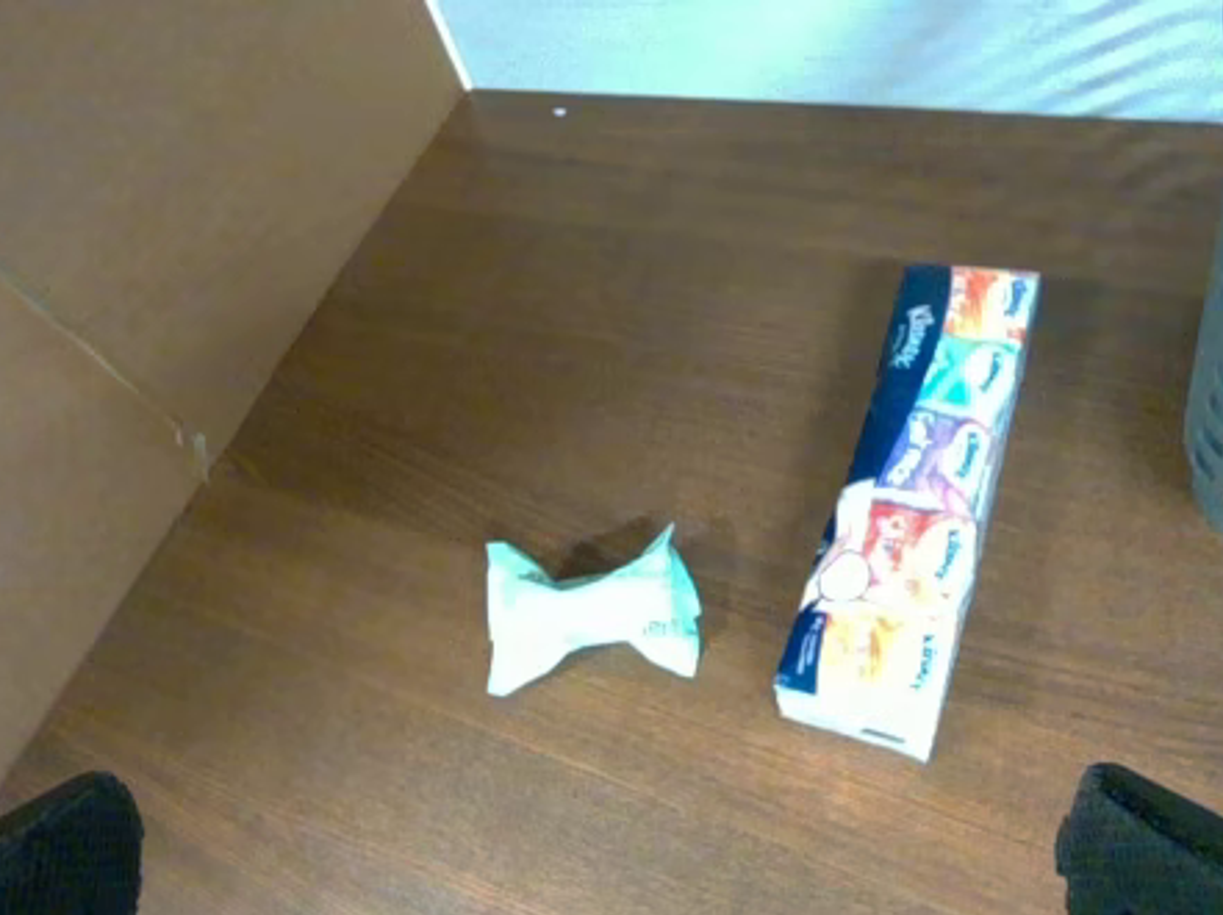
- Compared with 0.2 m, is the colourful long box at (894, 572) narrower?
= Yep.
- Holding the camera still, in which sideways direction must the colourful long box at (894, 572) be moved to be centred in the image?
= left
